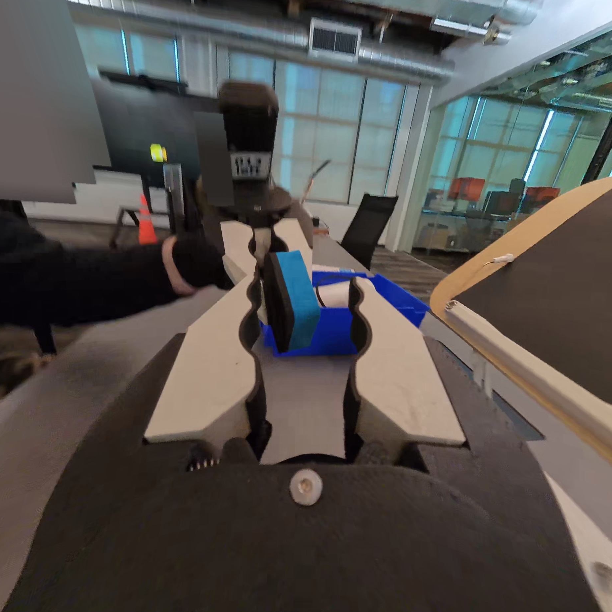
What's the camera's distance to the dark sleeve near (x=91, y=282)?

~314 mm

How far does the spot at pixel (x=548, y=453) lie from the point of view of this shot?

~339 mm

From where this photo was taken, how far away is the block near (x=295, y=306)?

~143 mm

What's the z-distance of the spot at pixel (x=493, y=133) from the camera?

~4599 mm

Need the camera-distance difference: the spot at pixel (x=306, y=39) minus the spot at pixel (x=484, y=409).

~3462 mm

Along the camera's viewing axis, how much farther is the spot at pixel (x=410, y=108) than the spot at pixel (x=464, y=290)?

~4314 mm

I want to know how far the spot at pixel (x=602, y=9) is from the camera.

~2145 mm

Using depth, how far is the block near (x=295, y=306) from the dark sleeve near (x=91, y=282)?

~302 mm

